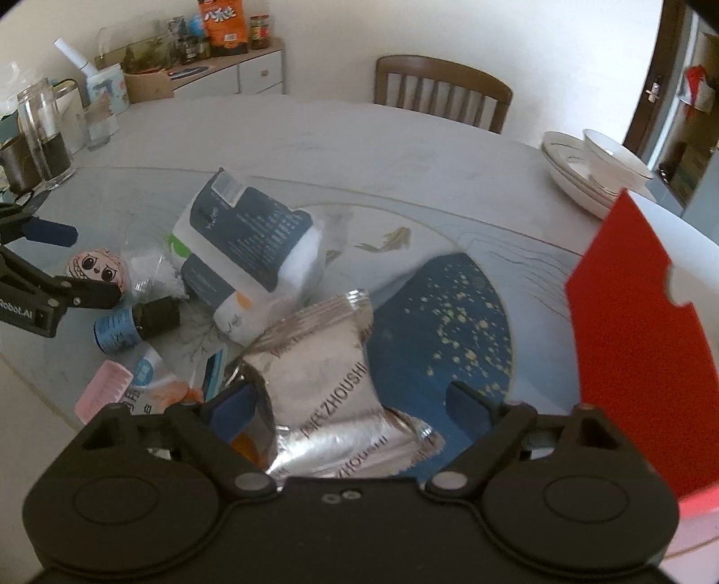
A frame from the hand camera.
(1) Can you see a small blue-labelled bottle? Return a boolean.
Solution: true
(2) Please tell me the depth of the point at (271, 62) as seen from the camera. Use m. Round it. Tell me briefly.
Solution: Roughly 0.90 m from the viewpoint.
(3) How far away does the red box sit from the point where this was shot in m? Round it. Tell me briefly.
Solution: 0.14 m or so.
